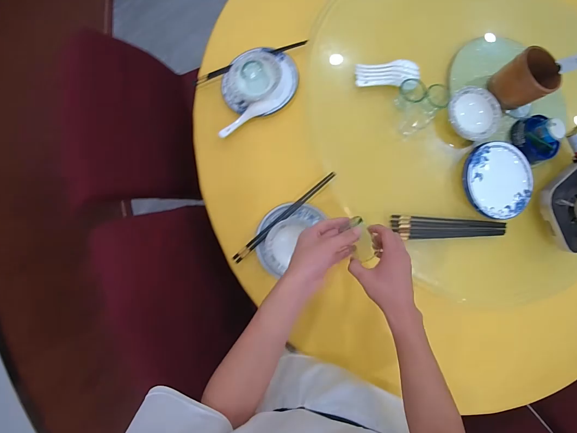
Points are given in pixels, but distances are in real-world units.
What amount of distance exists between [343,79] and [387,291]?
0.453 m

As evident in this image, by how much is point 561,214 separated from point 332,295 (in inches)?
20.68

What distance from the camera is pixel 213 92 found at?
27.40 inches

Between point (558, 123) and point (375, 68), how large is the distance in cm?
40.3

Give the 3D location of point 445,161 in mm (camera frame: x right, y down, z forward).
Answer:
(322, -118, 639)

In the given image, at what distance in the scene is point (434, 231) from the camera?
632 mm

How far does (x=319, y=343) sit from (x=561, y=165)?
0.716 metres

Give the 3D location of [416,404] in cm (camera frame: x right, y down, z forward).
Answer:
(17.2, 26.3, 39.1)

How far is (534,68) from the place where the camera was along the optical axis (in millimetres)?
460

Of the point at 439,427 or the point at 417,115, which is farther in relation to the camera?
the point at 417,115

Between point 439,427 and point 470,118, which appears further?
point 470,118

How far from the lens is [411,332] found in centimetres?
42.5

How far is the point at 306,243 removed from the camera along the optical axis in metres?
0.516

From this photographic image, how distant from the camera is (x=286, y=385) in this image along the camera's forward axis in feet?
1.725

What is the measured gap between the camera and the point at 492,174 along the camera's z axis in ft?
1.946

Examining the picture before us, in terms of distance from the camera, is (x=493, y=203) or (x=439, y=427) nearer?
(x=439, y=427)

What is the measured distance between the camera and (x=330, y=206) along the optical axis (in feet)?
2.169

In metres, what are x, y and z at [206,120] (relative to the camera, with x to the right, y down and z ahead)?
(-0.183, -0.209, 0.699)

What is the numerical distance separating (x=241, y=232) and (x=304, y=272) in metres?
0.237

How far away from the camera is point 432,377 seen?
39.7 cm

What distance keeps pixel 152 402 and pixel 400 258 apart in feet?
1.318
